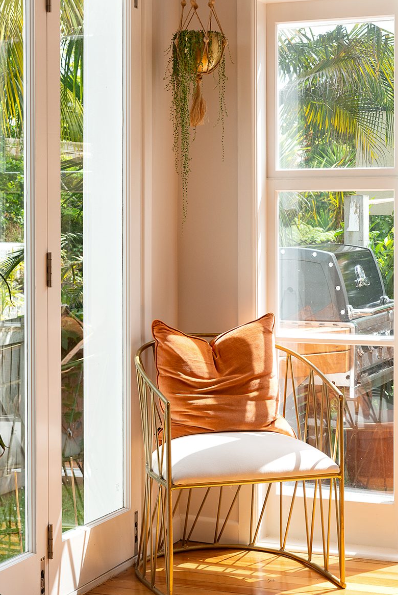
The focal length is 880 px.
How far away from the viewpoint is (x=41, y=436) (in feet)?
10.0

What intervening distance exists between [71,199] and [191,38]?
90 centimetres

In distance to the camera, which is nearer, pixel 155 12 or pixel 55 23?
pixel 55 23

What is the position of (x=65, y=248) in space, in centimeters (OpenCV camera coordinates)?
(-48, -18, 320)

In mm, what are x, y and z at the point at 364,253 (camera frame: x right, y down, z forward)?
(705, -186, 3765)

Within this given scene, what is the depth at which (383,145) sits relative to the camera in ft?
12.2

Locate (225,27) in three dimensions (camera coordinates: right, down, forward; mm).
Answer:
(114, -1170, 3782)

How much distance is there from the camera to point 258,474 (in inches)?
126

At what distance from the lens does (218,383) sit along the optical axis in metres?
3.53

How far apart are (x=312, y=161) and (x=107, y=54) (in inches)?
39.5

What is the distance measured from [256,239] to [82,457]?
3.90ft

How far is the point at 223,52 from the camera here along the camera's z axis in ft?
12.0

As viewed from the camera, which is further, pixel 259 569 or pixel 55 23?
pixel 259 569

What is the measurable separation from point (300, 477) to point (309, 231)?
3.67 ft

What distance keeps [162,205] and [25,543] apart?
4.96 ft

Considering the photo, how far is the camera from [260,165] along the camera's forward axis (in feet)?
12.6

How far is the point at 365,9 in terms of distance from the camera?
3657 millimetres

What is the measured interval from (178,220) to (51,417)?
3.97ft

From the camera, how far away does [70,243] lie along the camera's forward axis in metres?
3.22

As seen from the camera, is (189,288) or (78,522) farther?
(189,288)

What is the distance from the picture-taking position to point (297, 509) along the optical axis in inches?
152
